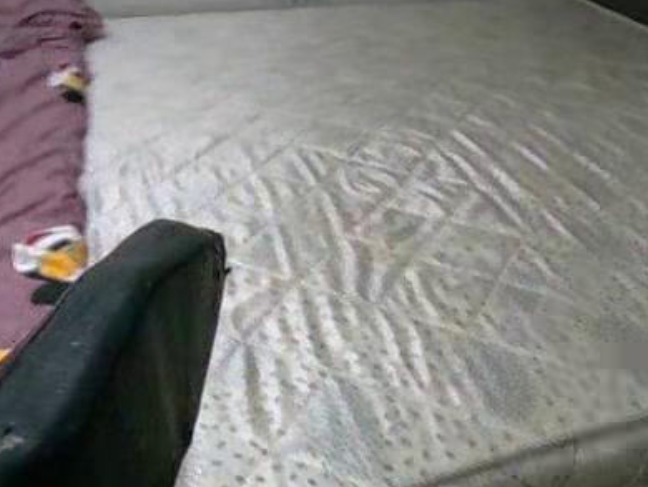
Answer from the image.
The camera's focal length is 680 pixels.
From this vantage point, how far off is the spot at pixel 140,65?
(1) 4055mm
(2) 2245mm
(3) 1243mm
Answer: 3
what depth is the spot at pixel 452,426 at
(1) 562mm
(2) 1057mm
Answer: 1
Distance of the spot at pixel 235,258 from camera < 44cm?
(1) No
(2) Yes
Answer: 1
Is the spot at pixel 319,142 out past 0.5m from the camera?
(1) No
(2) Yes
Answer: 2
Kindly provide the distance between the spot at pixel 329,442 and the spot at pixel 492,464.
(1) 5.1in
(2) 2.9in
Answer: 1
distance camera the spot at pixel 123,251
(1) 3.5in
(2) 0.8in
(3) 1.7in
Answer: 1
